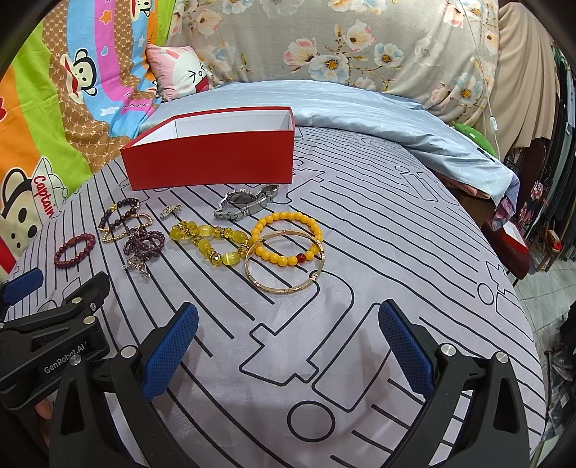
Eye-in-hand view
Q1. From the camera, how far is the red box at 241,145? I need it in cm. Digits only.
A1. 22.5

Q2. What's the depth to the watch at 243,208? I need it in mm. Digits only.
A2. 211

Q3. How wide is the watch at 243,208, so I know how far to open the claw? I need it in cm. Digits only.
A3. 2.9

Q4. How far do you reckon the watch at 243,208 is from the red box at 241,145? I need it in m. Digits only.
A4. 0.076

